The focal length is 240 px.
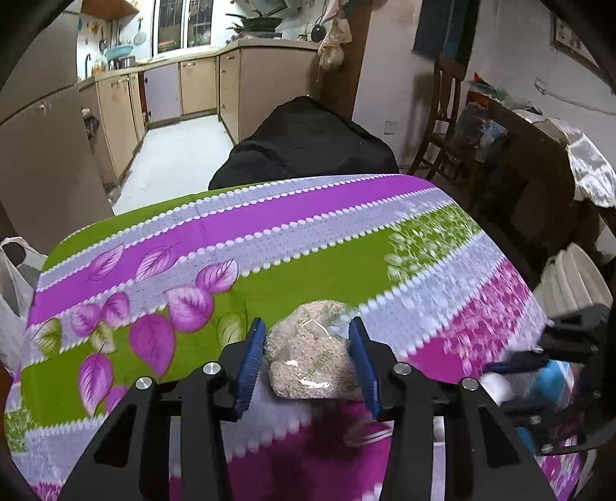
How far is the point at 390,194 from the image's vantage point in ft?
0.944

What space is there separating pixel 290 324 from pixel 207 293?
79mm

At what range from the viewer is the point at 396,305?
17.9 centimetres

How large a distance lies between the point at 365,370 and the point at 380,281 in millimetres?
118

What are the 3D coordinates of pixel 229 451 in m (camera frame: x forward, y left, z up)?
(0.100, 0.045, -0.110)

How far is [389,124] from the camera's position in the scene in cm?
125.9

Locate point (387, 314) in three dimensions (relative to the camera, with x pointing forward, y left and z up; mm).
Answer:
(173, -62, -40)

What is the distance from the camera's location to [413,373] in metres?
0.072

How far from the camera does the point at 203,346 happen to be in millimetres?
141

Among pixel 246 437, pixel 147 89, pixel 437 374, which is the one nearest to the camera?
pixel 246 437

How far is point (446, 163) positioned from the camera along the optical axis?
1408 millimetres

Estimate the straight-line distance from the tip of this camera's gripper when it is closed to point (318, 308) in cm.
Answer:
1.1

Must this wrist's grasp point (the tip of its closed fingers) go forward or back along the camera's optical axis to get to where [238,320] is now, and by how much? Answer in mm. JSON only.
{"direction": "forward", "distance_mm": 27}

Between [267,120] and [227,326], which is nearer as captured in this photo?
[227,326]

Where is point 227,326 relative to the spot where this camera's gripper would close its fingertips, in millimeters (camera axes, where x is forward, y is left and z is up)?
(23, 55, -9)

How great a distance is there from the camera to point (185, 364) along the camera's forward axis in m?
0.131

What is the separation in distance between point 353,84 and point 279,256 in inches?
49.49

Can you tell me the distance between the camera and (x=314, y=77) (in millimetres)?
1101

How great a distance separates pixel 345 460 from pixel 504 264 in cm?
29.1

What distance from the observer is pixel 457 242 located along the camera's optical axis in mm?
243

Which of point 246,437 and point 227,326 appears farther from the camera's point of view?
point 227,326

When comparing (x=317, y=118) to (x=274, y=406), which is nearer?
(x=274, y=406)

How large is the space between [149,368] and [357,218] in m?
0.233

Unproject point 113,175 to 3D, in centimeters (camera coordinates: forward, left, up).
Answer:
(102.7, 120.4, 53.7)

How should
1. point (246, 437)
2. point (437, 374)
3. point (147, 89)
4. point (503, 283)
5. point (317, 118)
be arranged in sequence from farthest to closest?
point (147, 89) → point (317, 118) → point (503, 283) → point (437, 374) → point (246, 437)

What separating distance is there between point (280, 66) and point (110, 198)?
4.148ft

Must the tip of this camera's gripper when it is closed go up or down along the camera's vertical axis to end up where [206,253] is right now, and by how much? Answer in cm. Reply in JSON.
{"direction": "up", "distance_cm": 4.3}
